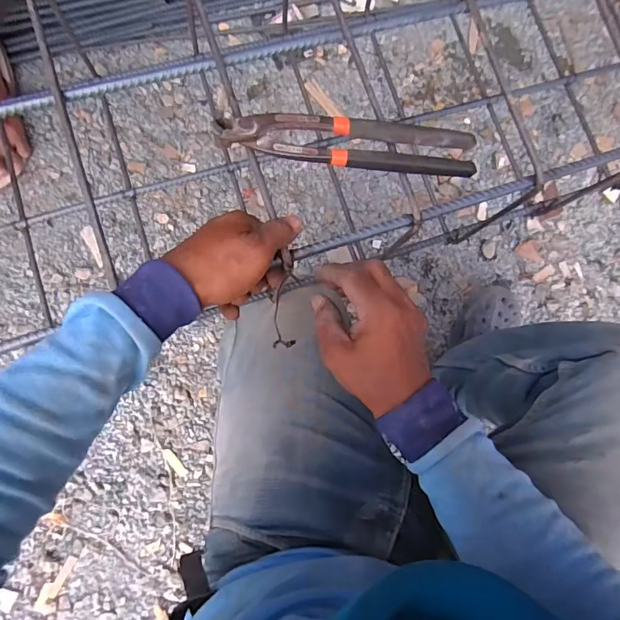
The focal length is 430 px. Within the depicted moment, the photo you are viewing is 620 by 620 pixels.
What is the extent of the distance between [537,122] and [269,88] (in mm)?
523

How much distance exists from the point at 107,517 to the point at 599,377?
722mm

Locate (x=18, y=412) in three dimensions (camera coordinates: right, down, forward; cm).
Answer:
(-16.4, 5.8, 24.4)

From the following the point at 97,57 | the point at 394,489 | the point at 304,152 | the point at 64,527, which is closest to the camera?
the point at 304,152

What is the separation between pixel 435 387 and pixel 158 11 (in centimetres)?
82.0

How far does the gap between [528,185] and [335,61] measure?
1.876 feet

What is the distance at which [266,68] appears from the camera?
0.811 meters

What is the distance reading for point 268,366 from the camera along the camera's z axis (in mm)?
489

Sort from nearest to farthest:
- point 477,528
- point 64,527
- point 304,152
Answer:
point 477,528 < point 304,152 < point 64,527

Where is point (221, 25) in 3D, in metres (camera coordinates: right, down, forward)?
(-0.163, -0.524, 0.795)

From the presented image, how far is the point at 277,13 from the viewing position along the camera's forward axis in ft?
2.653

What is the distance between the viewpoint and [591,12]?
2.840 ft

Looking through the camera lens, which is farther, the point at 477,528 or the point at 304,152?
the point at 304,152

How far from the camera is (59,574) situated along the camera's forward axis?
678mm

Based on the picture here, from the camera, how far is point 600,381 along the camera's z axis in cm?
35.3

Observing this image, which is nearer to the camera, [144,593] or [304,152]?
[304,152]

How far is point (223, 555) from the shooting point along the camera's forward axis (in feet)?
1.498

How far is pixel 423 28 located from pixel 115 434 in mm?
934

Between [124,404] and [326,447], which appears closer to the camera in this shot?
[326,447]

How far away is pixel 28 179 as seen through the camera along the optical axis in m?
0.732

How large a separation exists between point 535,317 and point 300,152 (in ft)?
2.100

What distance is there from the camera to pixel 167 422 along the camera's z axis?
0.719m

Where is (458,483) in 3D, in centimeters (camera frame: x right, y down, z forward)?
(10.6, 12.4, 30.8)
